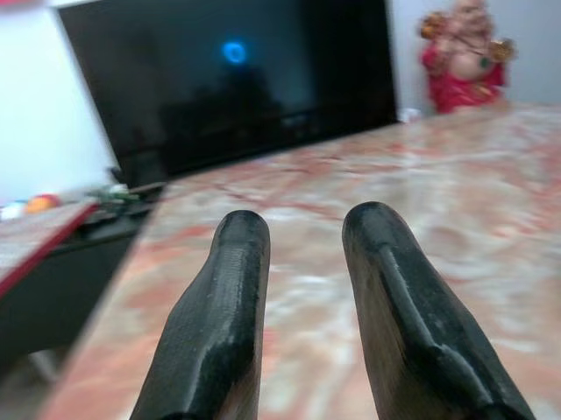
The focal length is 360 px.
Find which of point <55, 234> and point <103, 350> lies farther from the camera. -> Point <55, 234>
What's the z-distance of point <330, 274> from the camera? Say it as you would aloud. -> Thirty-four centimetres
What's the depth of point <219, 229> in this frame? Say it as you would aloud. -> Ten centimetres
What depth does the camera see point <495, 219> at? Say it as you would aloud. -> Thirty-seven centimetres
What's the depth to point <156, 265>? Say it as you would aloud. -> Forty-four centimetres
